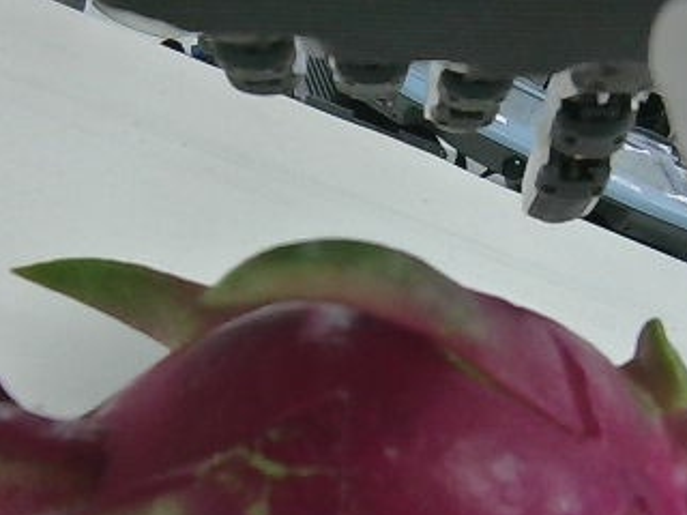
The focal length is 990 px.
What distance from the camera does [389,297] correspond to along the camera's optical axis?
0.149 metres

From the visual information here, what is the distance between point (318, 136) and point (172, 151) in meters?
0.119

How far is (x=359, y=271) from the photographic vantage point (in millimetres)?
150

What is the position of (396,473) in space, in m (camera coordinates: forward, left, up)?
(0.136, -0.007, -0.030)

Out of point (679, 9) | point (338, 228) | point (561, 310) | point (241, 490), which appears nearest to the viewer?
point (679, 9)

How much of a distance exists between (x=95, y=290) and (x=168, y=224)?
180 millimetres

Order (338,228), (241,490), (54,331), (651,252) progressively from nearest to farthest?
(241,490), (54,331), (338,228), (651,252)

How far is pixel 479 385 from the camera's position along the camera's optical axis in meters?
0.147

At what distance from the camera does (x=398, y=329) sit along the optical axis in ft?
0.491

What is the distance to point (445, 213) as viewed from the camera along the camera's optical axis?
20.71 inches

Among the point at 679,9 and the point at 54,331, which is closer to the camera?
the point at 679,9

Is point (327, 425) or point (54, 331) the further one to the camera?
point (54, 331)

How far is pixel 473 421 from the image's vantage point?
143mm

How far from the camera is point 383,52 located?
0.095 m

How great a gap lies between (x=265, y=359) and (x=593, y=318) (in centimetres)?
36.2

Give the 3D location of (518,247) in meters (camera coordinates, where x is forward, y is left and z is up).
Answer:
(0.529, -0.094, 0.005)

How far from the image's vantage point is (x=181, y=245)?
0.374 metres

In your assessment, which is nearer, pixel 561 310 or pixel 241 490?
pixel 241 490

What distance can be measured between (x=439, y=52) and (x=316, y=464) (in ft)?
0.213

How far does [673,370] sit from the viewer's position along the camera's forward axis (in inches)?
7.01

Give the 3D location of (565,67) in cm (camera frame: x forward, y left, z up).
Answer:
(9.5, -2.1, 1.8)

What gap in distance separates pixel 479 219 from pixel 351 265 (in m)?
0.396
